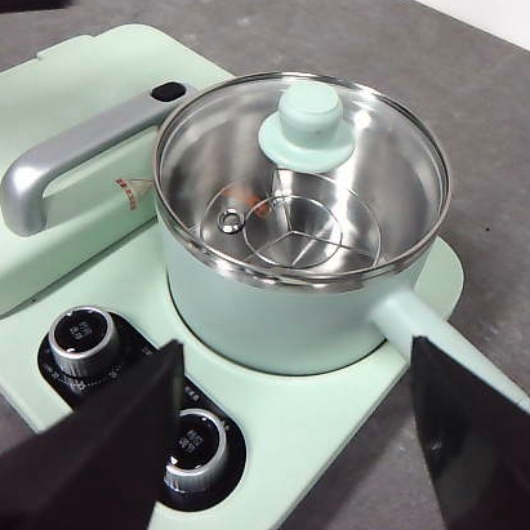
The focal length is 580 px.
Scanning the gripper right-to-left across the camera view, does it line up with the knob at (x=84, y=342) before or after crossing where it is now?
after
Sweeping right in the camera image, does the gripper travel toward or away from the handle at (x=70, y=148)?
away from
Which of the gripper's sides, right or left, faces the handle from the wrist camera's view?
left
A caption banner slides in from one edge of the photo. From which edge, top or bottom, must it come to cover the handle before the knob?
top
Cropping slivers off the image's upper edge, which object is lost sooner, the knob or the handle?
the handle
